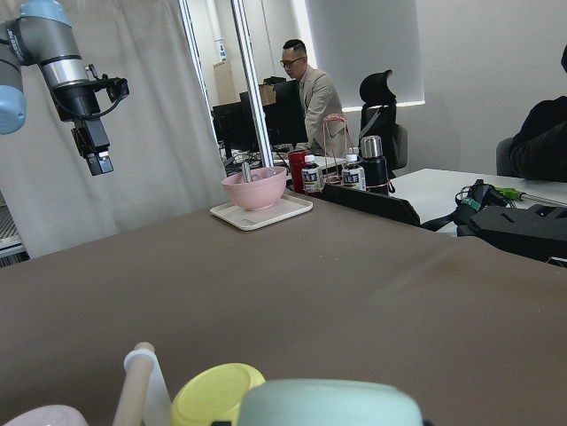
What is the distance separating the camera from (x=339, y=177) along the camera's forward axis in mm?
1344

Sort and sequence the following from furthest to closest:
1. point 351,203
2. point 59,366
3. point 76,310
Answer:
1. point 351,203
2. point 76,310
3. point 59,366

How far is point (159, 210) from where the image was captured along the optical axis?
74.87 inches

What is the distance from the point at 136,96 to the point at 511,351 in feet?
5.762

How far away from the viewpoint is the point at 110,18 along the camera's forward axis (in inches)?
67.95

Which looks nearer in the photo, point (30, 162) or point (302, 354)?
point (302, 354)

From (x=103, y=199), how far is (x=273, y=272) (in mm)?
1288

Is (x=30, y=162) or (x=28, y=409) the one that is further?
(x=30, y=162)

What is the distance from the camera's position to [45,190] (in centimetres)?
169.3

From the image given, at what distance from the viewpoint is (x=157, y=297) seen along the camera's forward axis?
76.5 cm

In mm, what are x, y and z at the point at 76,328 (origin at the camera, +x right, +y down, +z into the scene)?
(-358, 202, 705)

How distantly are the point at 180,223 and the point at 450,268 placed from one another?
0.832m

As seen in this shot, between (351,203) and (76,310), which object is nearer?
(76,310)

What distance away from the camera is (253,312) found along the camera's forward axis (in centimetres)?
64.0

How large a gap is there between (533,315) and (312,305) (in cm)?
29.1

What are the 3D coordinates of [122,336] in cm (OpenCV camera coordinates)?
(-25.7, 19.9, 65.0)

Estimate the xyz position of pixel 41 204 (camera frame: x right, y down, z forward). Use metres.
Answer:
(-1.006, -0.029, 1.691)

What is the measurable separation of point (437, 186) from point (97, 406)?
1.270 meters

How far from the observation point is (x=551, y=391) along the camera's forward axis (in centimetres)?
38.6

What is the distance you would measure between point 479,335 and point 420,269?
0.195 meters

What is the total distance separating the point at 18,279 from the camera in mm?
1033

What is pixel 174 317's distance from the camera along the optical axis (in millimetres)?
679

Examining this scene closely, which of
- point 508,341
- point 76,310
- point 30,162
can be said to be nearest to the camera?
point 508,341
